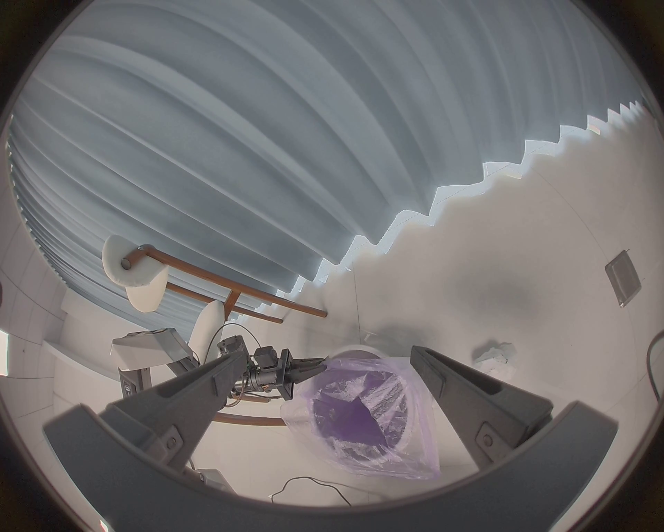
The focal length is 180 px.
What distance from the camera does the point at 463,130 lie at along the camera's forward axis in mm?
329

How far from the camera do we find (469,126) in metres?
0.311

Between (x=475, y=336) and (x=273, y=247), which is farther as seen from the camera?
(x=273, y=247)

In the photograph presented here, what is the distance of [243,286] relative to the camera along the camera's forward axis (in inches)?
21.11

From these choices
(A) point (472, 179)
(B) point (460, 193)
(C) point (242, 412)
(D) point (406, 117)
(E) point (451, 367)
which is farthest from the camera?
(C) point (242, 412)

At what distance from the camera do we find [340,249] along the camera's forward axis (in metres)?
0.761

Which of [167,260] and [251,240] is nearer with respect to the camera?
[167,260]

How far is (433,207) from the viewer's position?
1.964 ft

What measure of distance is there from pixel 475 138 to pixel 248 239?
835 mm

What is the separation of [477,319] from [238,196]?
2.491 ft

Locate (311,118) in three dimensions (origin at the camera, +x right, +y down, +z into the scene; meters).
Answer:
(-0.053, -0.389, 0.384)

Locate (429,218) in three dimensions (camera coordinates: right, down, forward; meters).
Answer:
(0.364, -0.181, 0.598)

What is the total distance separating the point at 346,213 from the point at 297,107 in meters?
0.336

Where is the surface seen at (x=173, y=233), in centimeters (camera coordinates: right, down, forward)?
(-67.3, -14.1, 60.0)

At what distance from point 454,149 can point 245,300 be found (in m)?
1.275

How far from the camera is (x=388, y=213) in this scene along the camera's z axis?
64.6 cm

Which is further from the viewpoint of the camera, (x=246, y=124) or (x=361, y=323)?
(x=361, y=323)

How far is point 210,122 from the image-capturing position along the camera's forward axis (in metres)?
0.364

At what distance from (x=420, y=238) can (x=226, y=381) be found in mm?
661

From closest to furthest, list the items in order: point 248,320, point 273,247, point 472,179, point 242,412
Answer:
1. point 472,179
2. point 273,247
3. point 242,412
4. point 248,320

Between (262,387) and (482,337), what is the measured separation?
0.523m

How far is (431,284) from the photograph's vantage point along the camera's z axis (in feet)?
1.651

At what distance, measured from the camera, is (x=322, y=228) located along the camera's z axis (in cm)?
68.3
